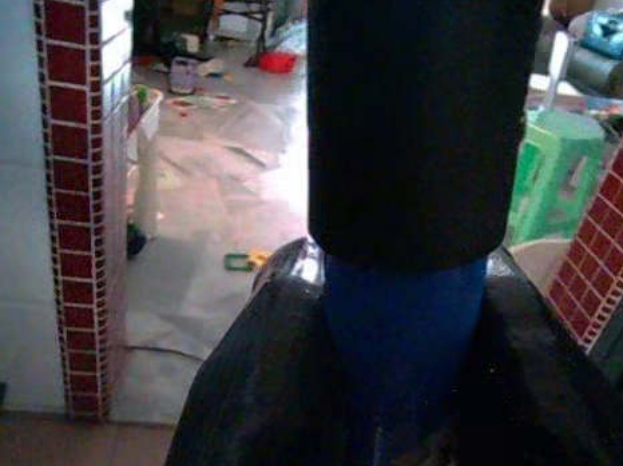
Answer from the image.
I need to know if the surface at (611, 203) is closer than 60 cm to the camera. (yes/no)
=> No
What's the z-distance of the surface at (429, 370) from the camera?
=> About 6.8 cm
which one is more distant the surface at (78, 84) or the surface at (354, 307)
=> The surface at (78, 84)
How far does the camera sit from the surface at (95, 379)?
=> About 96.9 cm
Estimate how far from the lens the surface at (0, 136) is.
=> About 74.3 cm
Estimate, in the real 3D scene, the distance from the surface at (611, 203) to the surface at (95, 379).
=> About 100.2 cm
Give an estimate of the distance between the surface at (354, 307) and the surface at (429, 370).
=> About 1.3 cm
